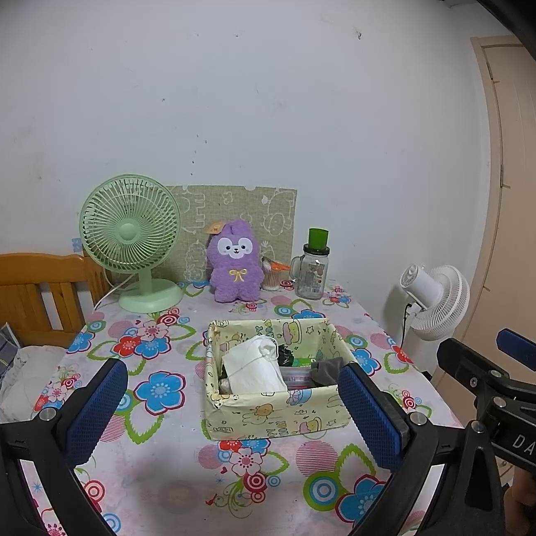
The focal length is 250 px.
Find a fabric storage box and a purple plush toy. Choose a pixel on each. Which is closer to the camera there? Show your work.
Fabric storage box: pixel (271, 407), depth: about 25.0 cm
Purple plush toy: pixel (235, 263), depth: about 62.6 cm
Compare the depths: 25.0 < 62.6
Closer to the camera: fabric storage box
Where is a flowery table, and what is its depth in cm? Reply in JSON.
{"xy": [162, 487], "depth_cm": 22.0}
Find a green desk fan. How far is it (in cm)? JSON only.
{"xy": [132, 238], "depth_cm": 46.3}
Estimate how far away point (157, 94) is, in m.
0.518
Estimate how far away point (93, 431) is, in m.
0.073
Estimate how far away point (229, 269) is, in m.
0.624
